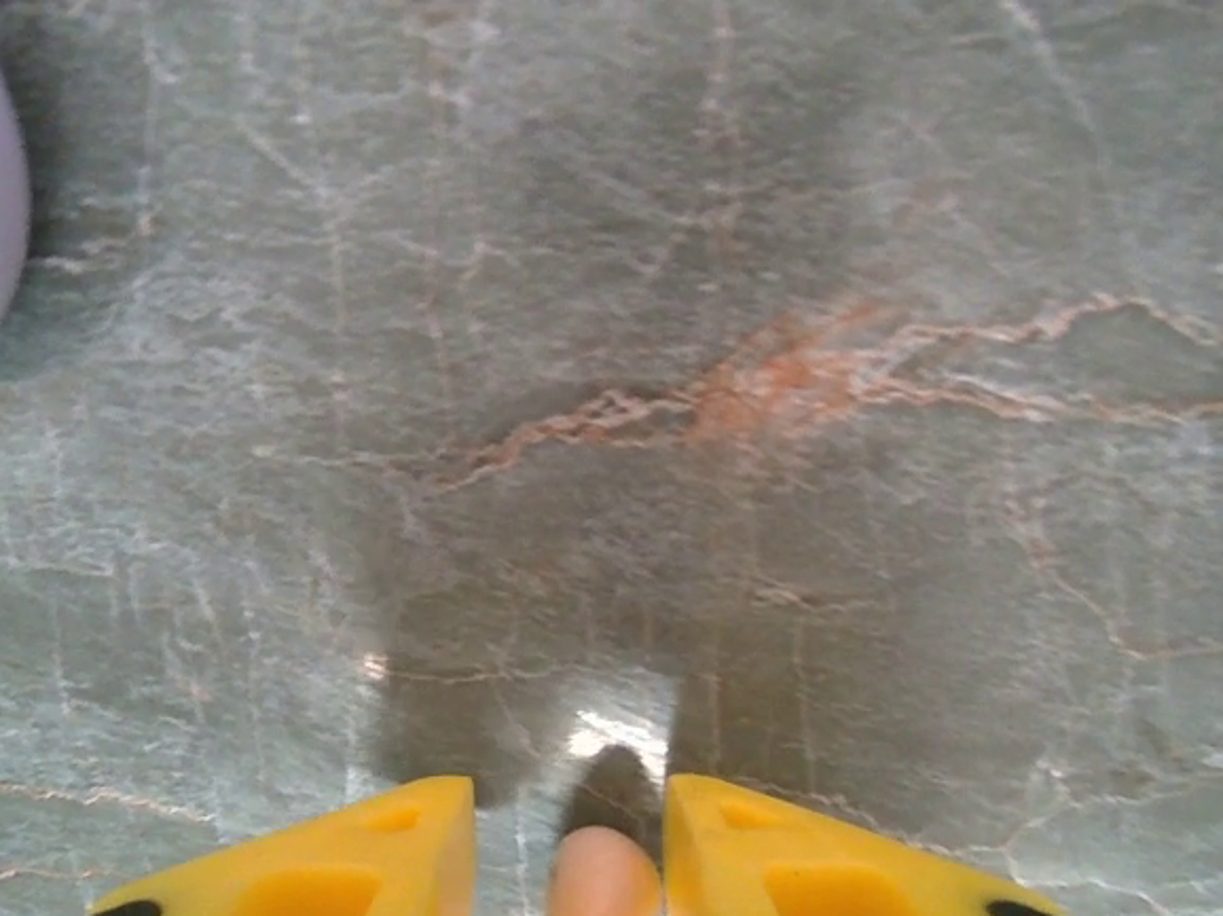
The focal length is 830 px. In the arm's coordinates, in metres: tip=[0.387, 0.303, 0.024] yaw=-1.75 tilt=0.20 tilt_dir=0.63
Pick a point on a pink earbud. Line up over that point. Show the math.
Pink earbud: at (604, 889)
Spot straight below the gripper: (574, 792)
Error right in the picture: about 0.004 m
Error up in the picture: about -0.006 m
Picture right, in the arm's axes = (cos(yaw), sin(yaw)) = (cos(-1.75), sin(-1.75)) = (-0.178, -0.984)
Picture up, in the arm's axes = (-sin(yaw), cos(yaw)) = (0.984, -0.178)
Move = error right * picture right + error up * picture up = 0.004 * (-0.178, -0.984) + (-0.006) * (0.984, -0.178) = (-0.007, -0.003) m
Goal = tip + move = (0.387, 0.303) + (-0.007, -0.003) = (0.380, 0.300) m
Distance to move = sqrt((-0.007)^2 + (-0.003)^2) = 0.008 m
Already lined up (within 0.02 m)? 0.008 < 0.02, so yes
